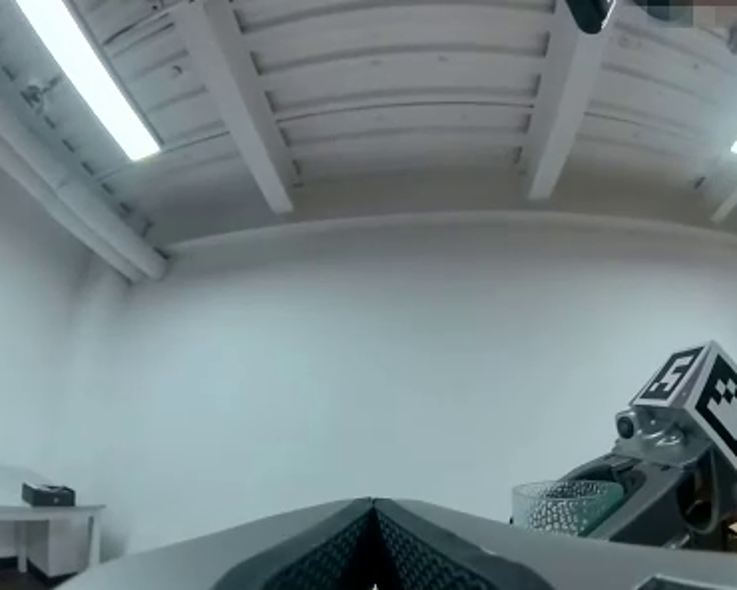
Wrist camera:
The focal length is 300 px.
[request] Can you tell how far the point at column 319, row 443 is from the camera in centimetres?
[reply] 120 centimeters
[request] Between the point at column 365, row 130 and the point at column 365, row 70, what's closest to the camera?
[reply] the point at column 365, row 70
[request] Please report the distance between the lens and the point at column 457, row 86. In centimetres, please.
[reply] 124 centimeters
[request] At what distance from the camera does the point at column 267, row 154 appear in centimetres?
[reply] 131 centimeters
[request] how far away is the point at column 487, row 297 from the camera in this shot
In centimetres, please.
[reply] 143 centimeters
